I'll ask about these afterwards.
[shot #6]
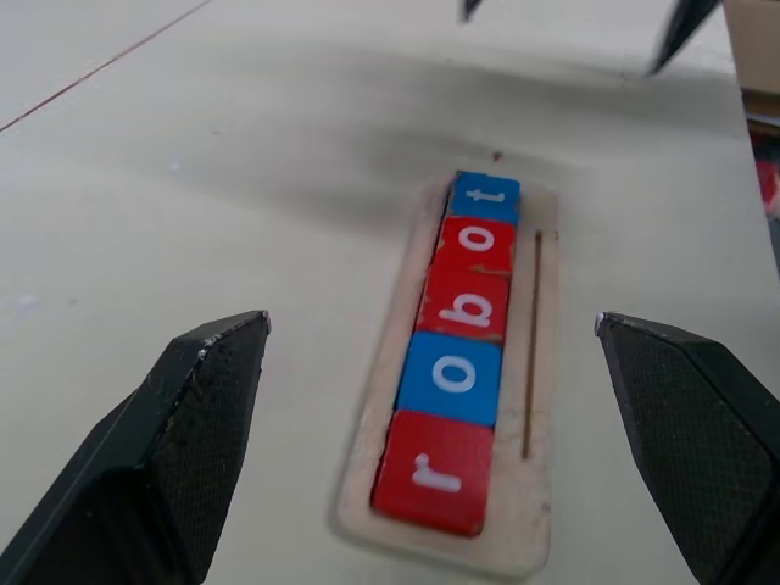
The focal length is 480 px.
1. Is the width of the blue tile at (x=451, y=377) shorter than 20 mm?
No
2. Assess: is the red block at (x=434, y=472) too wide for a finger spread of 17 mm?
Yes
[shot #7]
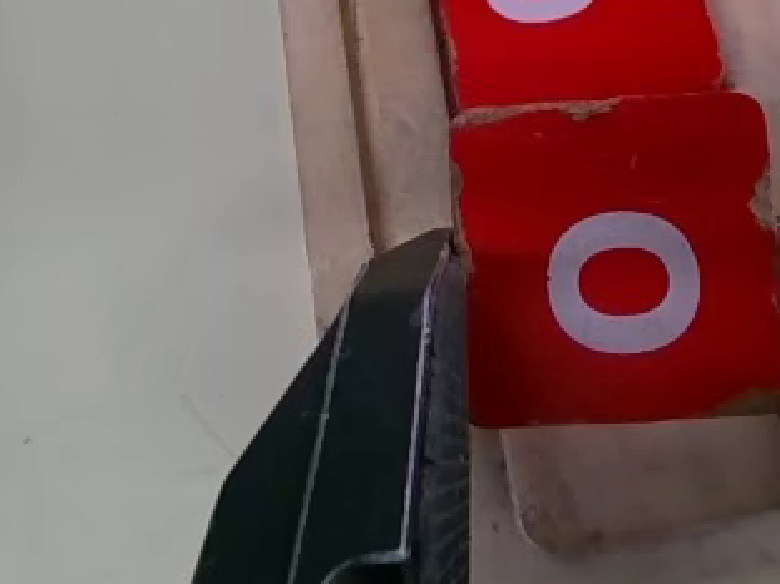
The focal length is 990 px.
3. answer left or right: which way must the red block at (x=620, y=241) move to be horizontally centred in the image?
left
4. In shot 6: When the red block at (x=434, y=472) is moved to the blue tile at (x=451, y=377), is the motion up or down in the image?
up
